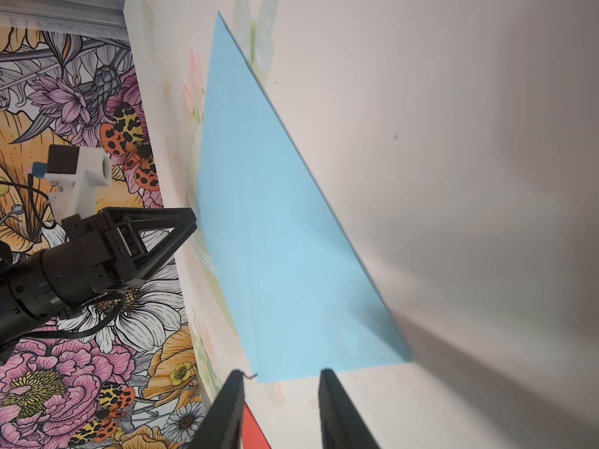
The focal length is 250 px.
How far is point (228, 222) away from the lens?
0.212 meters

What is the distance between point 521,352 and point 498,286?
17 mm

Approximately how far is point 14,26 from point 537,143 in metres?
0.615

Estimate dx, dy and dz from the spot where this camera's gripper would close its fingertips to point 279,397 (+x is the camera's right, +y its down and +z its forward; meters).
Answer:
(-0.011, 0.081, 0.112)

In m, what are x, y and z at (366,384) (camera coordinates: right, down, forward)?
(0.031, 0.071, 0.119)

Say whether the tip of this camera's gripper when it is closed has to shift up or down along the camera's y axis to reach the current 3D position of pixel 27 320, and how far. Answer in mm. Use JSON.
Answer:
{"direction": "down", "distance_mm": 24}

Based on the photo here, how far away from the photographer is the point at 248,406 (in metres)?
0.295

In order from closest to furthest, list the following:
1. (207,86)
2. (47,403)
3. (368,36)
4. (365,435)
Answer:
(365,435) → (368,36) → (207,86) → (47,403)

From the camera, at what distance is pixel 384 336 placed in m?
0.104

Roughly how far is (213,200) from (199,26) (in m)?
0.123

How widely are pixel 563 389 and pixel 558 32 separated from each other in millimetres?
74

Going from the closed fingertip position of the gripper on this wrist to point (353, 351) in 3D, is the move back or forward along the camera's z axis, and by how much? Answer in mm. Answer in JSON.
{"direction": "forward", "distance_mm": 28}

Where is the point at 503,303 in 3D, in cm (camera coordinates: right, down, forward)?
(5.4, 2.0, 7.1)

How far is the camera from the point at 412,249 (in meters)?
0.088

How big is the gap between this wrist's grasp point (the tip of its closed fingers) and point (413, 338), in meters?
0.050

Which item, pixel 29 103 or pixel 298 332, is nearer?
pixel 298 332

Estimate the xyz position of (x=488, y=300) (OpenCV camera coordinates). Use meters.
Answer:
(0.052, 0.020, 0.073)

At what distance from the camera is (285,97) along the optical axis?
0.122 metres

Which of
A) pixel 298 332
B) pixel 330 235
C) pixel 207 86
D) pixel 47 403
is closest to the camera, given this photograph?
pixel 330 235

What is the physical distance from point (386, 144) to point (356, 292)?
0.192ft

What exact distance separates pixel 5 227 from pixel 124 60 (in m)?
0.337

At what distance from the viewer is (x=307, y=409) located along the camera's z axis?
0.557 feet

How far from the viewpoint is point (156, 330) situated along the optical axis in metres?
0.574

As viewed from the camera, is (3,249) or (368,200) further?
(3,249)

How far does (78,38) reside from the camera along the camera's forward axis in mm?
398

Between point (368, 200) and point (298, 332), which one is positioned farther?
point (298, 332)

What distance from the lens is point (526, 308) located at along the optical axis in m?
0.067
